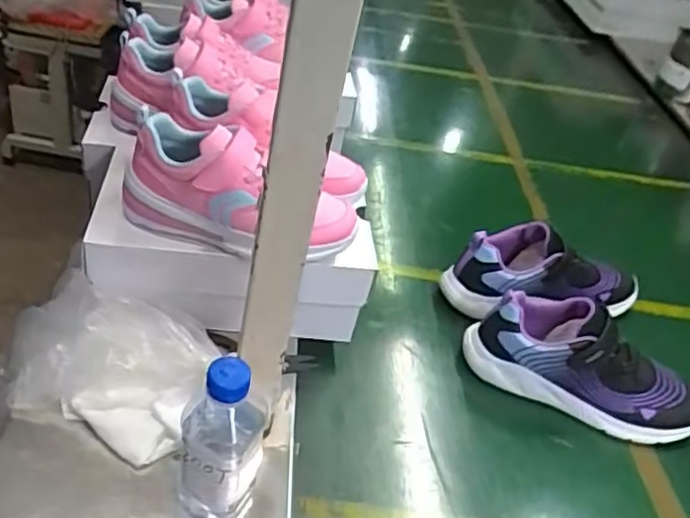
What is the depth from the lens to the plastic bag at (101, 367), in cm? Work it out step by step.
Edges: (21, 313), (201, 388)
Actual span across the view: about 18.4 cm
Span in pixels = sqrt((201 - 21)^2 + (388 - 313)^2) = 195 px
Focal length: about 670 px
Depth = focal length * actual span / span in pixels = 670 * 18.4 / 195 = 63.2 cm
